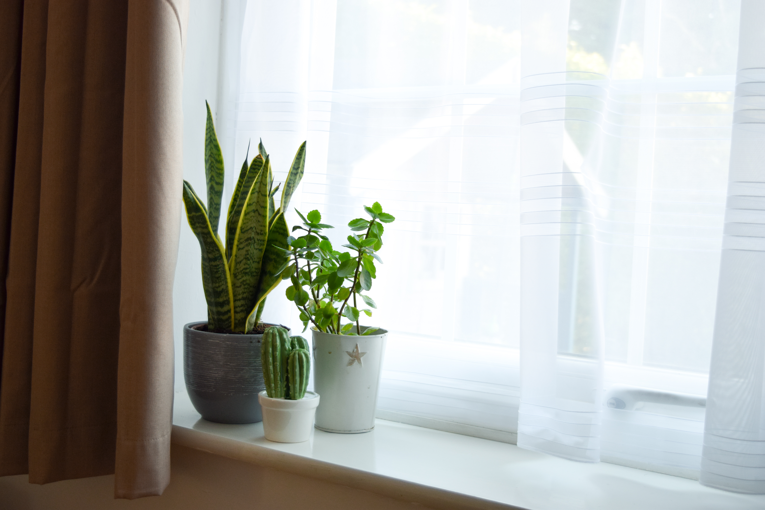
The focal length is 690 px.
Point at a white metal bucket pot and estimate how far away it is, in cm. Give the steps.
Location: (347, 380)
Edge pixels: (343, 433), (350, 336)
Span in pixels = sqrt((350 - 343)^2 + (433 - 336)^2) = 97 px
True span: about 12.8 cm
Distance = focal length * true span / span in pixels = 690 * 12.8 / 97 = 91.1 cm
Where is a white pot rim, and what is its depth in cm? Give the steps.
Location: (349, 336)
Edge pixels: (311, 332), (387, 333)
Span in pixels = sqrt((387 - 311)^2 + (333 - 332)^2) = 76 px
True span: about 10.4 cm
Distance = focal length * true span / span in pixels = 690 * 10.4 / 76 = 94.4 cm
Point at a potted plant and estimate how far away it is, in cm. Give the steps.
Location: (235, 281)
Edge pixels: (219, 421), (261, 144)
Span in pixels = sqrt((261 - 219)^2 + (421 - 144)^2) = 280 px
True span: about 37.6 cm
Distance = focal length * true span / span in pixels = 690 * 37.6 / 280 = 92.7 cm
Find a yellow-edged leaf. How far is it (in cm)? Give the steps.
Location: (248, 251)
Edge pixels: (238, 330), (267, 157)
Span in pixels = sqrt((267 - 238)^2 + (330 - 157)^2) = 175 px
True span: about 23.3 cm
Distance = focal length * true span / span in pixels = 690 * 23.3 / 175 = 91.9 cm
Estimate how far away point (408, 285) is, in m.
0.989
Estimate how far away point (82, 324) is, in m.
0.906
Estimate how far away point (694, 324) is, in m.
0.824
